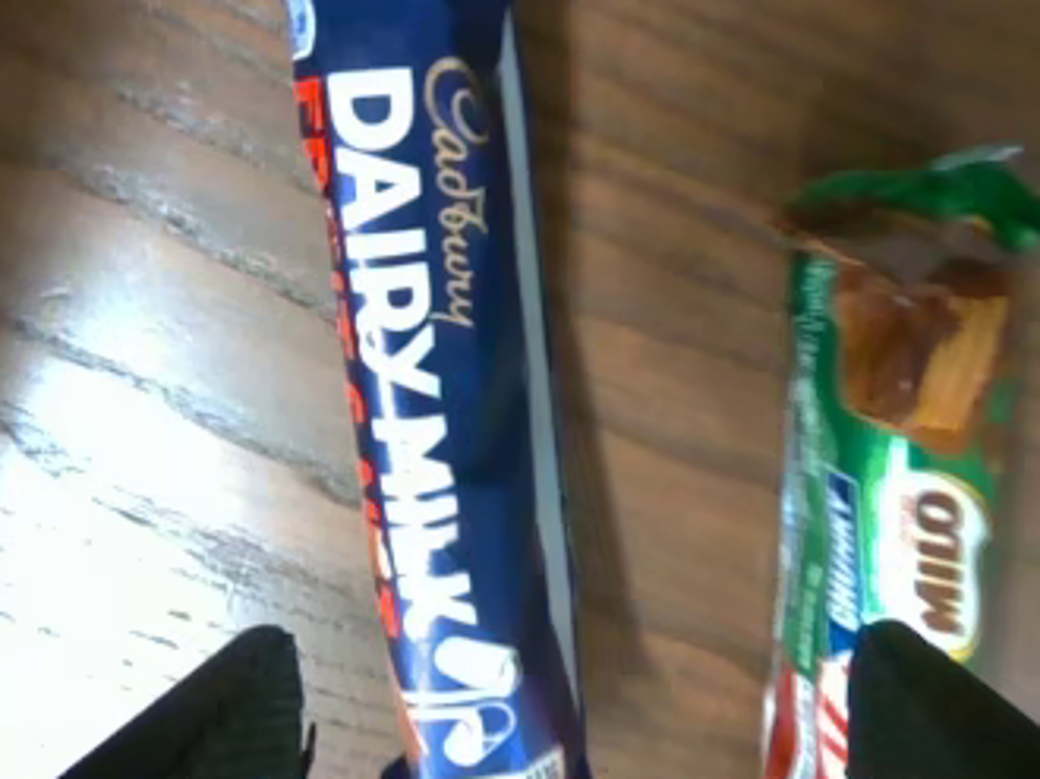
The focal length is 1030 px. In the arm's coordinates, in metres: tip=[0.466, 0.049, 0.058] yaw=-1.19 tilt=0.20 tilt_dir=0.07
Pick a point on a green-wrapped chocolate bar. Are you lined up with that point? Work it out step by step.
Green-wrapped chocolate bar: pixel (918, 241)
Going straight down, the gripper lands at: (540, 501)
Gap right in the image: about 0.049 m
Gap up in the image: about 0.036 m
Image right, in the arm's axes = (cos(yaw), sin(yaw)) = (cos(-1.19), sin(-1.19)) = (0.372, -0.928)
Image up, in the arm's axes = (-sin(yaw), cos(yaw)) = (0.928, 0.372)
Move = gap right * image right + gap up * image up = 0.049 * (0.372, -0.928) + 0.036 * (0.928, 0.372) = (0.052, -0.032) m
Target = tip + move = (0.466, 0.049) + (0.052, -0.032) = (0.518, 0.017) m
Length of the move = sqrt(0.052^2 + (-0.032)^2) = 0.061 m
Lined up (within 0.02 m)? 0.061 >= 0.02, so no
